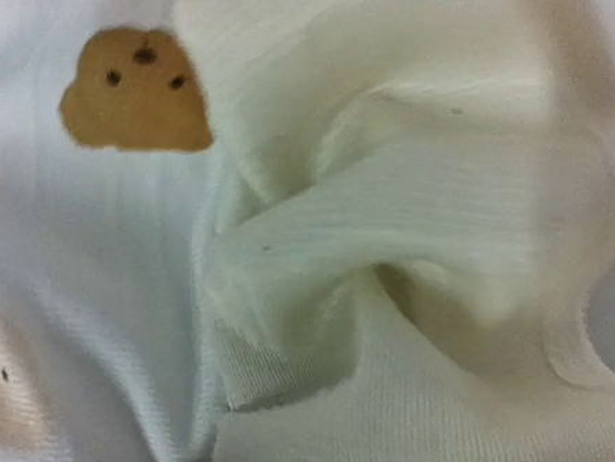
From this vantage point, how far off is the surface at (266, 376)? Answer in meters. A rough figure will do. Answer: 0.10 meters
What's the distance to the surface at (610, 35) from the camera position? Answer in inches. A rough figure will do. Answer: 6 inches
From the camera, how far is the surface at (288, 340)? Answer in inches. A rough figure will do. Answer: 4 inches
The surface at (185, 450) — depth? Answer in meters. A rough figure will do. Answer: 0.10 meters
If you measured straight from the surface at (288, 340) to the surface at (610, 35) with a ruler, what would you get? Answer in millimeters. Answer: 180 millimeters
